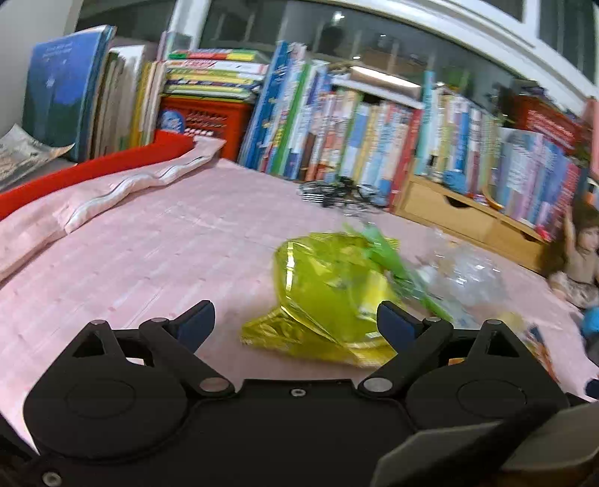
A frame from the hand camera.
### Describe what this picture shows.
A black gripper faces a pink fabric-covered surface holding a shiny crumpled wrapper and other clutter, with rows of books along the windows behind.

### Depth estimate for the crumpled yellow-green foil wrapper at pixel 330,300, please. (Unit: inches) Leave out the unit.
8.5

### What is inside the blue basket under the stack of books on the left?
The basket is red-orange, not blue.

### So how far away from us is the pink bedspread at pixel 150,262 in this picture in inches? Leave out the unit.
9.4

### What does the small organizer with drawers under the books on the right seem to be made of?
Light-coloured wood

